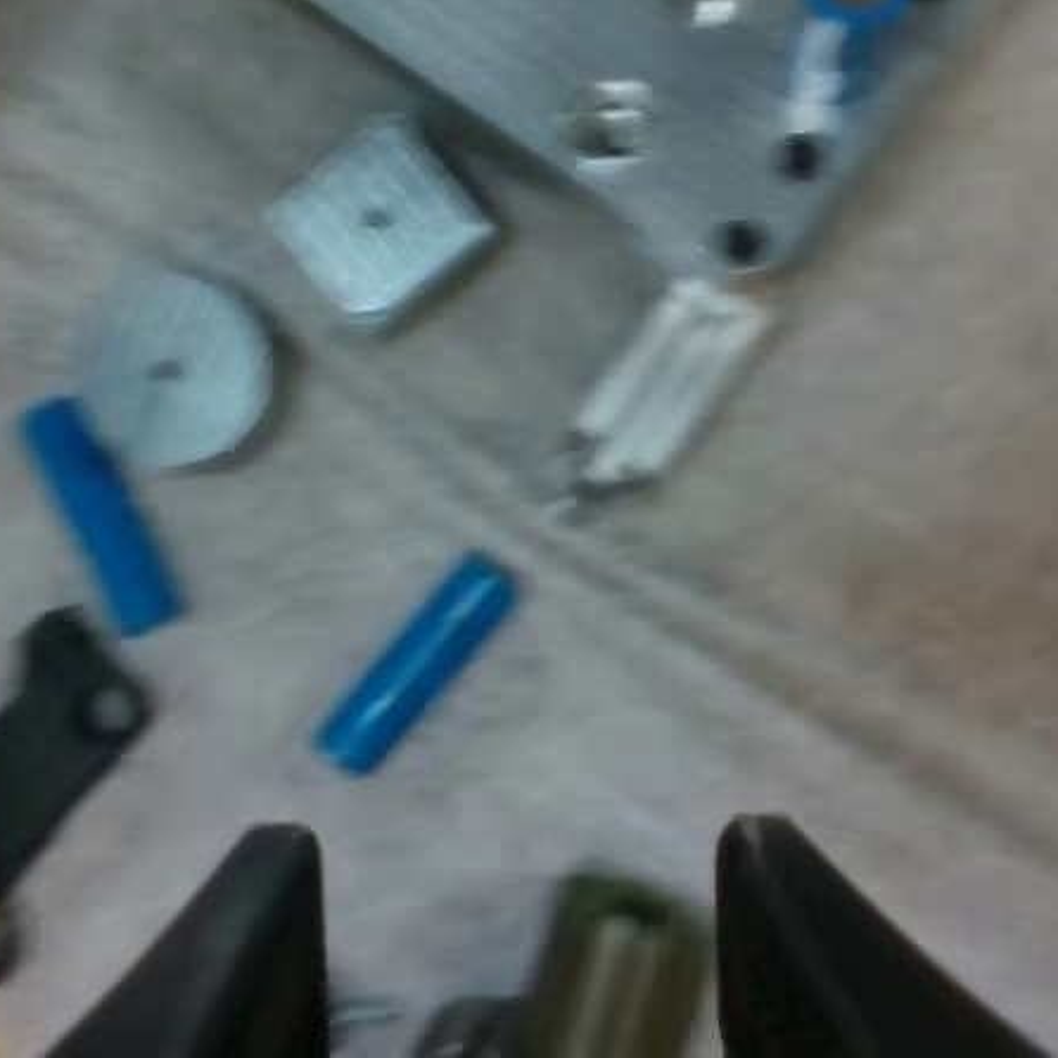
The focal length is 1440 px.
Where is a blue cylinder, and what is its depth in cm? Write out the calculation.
Pixel: (475, 596)
Edge pixels: (337, 762), (501, 568)
Size in the image = √((501 - 337)² + (762 - 568)²) = 254 px
Physical size ≈ 6.4 cm
Distance from the camera = focal length × physical size / size in the image = 1440 × 6.4 / 254 = 36.3 cm
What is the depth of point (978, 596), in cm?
35.3
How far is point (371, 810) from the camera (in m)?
0.378
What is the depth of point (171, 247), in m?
0.388
